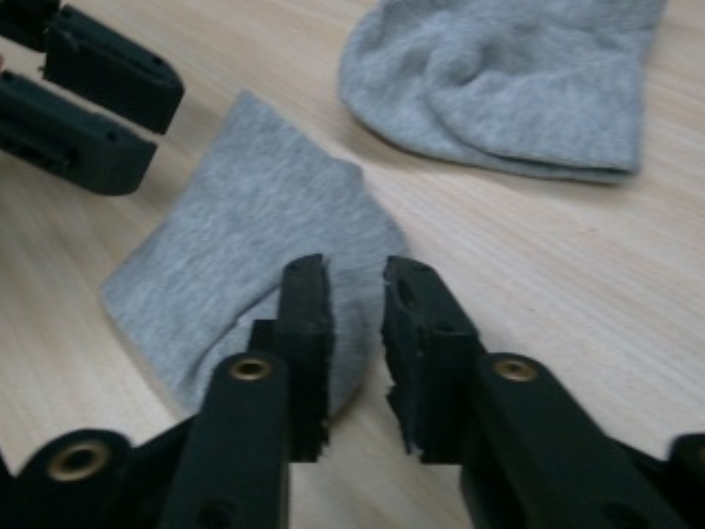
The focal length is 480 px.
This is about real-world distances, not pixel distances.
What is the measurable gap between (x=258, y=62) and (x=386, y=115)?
73 mm

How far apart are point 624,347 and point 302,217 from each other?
0.290 feet

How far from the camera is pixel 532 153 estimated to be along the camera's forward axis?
143mm

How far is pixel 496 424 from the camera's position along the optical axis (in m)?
0.06

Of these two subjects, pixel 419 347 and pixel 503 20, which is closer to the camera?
pixel 419 347

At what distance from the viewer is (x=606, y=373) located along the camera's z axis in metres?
0.12

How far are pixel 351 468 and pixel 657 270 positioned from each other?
96 millimetres

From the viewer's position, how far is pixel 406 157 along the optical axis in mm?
163

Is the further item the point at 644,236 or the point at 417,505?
the point at 644,236

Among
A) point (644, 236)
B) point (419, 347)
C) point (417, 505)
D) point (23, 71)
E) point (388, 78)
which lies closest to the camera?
point (419, 347)

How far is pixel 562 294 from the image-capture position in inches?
5.27

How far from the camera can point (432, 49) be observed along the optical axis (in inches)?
6.60

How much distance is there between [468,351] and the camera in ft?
0.24

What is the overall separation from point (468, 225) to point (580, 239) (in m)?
0.03

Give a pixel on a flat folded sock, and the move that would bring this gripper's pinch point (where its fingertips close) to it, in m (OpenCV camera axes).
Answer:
(247, 232), offset (-0.031, -0.018, 0.027)

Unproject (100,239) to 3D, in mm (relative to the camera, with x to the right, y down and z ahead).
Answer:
(-91, -9, 165)

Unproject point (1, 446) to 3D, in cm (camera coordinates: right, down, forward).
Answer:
(-10.4, 5.4, 13.3)

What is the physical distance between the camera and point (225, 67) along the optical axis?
0.656 feet
